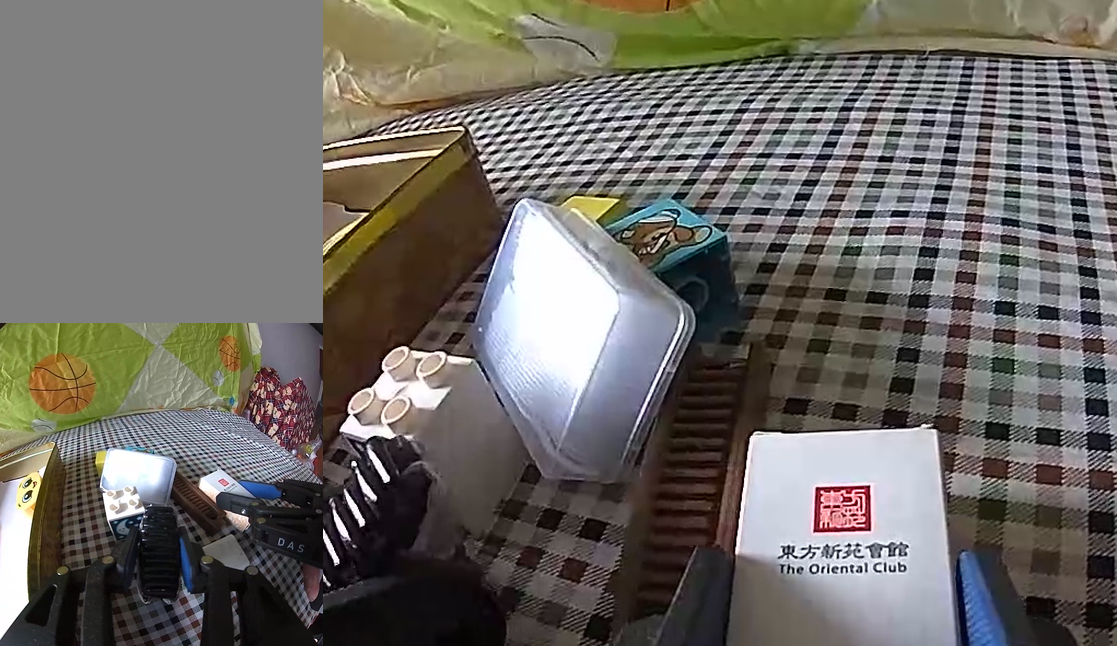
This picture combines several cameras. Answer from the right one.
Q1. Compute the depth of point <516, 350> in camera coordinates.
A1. 187 mm

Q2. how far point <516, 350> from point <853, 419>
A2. 97 mm

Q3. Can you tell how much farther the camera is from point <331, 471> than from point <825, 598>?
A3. 90 mm

